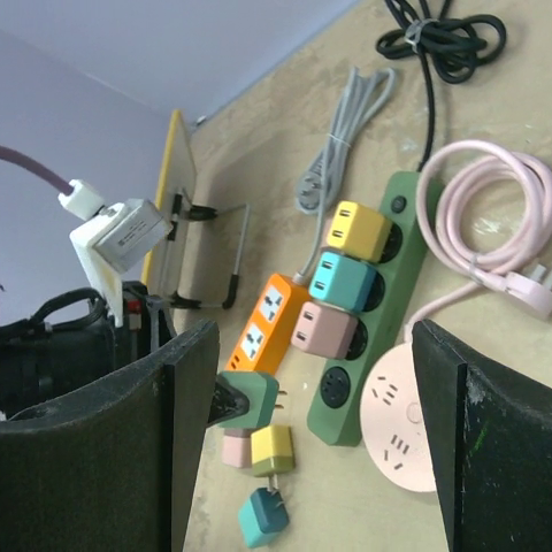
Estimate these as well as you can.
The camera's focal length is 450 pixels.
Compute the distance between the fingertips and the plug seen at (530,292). 7.6 inches
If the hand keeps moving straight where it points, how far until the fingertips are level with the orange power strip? 7.0 inches
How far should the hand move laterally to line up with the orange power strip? Left by 2.3 inches
